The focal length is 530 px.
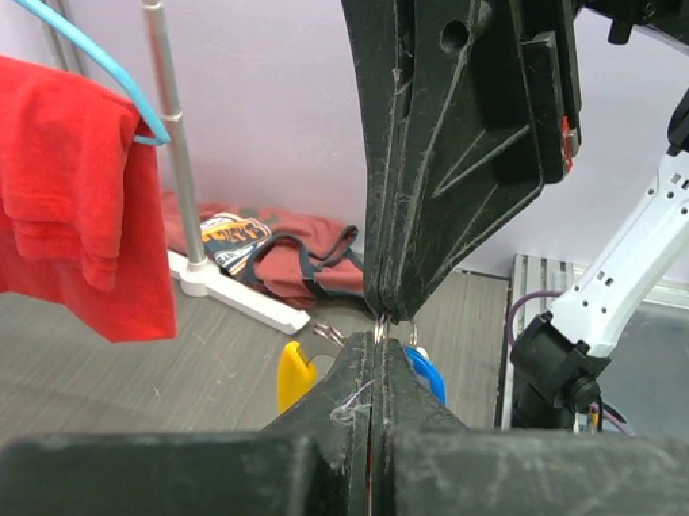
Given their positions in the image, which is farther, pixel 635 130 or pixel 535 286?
pixel 535 286

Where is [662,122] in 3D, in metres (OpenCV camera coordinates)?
(0.412, -0.176, 0.665)

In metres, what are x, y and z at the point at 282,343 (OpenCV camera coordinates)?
(-0.080, 0.111, 0.690)

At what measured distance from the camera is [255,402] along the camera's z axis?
2.025 ft

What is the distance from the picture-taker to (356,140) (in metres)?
0.80

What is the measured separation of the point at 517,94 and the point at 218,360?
1.880 feet

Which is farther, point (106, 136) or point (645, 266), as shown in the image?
point (645, 266)

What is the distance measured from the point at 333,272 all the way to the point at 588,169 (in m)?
0.39

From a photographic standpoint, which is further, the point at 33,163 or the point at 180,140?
the point at 180,140

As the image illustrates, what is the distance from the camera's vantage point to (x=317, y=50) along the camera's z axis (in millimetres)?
740

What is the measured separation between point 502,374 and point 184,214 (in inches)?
17.93

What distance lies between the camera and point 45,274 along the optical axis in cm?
51.4

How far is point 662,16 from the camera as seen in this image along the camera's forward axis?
24.6 centimetres

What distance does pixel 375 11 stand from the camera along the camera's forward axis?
0.16 meters

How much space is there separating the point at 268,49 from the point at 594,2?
0.58 meters

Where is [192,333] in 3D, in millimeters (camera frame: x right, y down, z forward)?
(-198, 100, 703)

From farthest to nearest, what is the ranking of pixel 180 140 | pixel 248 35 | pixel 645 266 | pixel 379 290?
pixel 248 35 → pixel 180 140 → pixel 645 266 → pixel 379 290

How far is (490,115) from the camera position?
172 millimetres

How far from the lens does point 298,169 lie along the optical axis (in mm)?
863

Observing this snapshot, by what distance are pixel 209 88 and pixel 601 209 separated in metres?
0.61

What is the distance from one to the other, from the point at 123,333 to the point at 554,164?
1.445ft

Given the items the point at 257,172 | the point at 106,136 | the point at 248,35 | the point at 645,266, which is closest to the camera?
the point at 106,136

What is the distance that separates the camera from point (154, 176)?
0.42m
